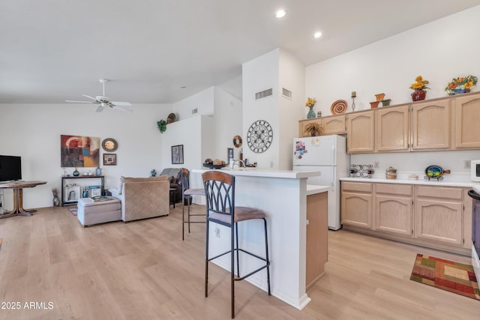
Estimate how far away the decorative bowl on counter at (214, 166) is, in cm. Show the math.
Opposite edges: (203, 166), (226, 166)
Real size: about 29.1 cm
Apparent size = 226 - 203 = 23 px
Focal length: about 220 px
Distance = focal length * real size / apparent size = 220 * 29.1 / 23 = 278.3 cm
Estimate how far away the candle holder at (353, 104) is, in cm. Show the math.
Opposite edges: (353, 96), (353, 111)
Real size: about 28.0 cm
Apparent size = 111 - 96 = 15 px
Distance = focal length * real size / apparent size = 220 * 28.0 / 15 = 410.7 cm
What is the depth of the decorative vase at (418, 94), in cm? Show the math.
Opposite edges: (411, 95), (426, 95)
Real size: about 23.1 cm
Apparent size = 426 - 411 = 15 px
Distance = focal length * real size / apparent size = 220 * 23.1 / 15 = 338.8 cm
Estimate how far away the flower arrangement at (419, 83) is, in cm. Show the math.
Opposite edges: (409, 87), (429, 88)
Real size: about 30.0 cm
Apparent size = sqrt((429 - 409)^2 + (88 - 87)^2) = 20 px
Distance = focal length * real size / apparent size = 220 * 30.0 / 20 = 330.0 cm
